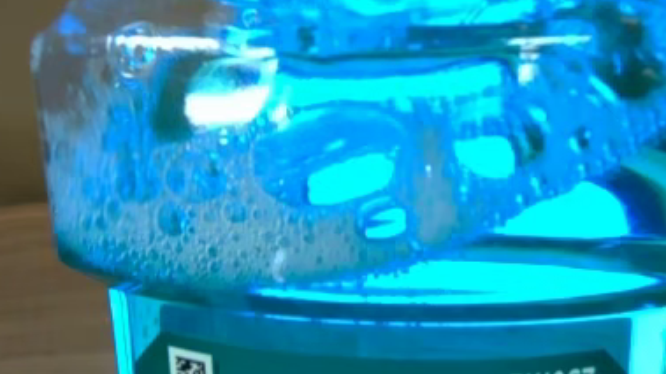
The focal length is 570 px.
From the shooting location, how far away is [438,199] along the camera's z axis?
59 millimetres

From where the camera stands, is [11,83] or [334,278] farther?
[11,83]

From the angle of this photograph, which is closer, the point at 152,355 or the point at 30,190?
the point at 152,355

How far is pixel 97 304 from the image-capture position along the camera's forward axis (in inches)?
11.95

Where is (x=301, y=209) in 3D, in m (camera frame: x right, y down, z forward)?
(-0.003, 0.002, 0.059)

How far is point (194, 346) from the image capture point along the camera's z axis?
2.41 inches

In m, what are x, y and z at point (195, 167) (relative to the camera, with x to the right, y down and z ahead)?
(-0.014, -0.002, 0.063)

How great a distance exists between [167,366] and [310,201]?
0.079 feet

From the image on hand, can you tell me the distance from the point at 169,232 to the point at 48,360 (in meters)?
0.272

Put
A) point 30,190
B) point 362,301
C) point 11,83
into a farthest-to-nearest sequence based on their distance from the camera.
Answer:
point 30,190
point 11,83
point 362,301

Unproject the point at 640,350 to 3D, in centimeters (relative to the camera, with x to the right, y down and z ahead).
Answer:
(3.4, 1.8, 6.0)

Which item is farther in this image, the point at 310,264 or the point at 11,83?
the point at 11,83

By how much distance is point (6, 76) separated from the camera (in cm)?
28.9

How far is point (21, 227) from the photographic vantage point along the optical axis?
36.0cm

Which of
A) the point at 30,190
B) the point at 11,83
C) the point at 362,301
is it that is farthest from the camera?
the point at 30,190

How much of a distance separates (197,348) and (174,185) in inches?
0.70

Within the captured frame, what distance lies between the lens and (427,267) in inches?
2.27

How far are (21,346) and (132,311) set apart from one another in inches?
11.11

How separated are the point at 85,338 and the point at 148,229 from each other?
0.851ft

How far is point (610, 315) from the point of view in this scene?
0.190ft

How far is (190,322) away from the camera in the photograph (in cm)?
6.1

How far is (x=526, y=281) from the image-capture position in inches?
2.26
